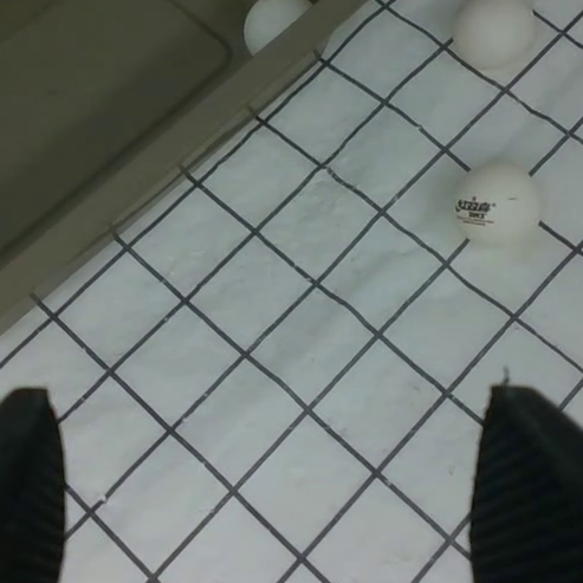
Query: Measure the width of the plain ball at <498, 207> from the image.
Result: roughly 0.038 m
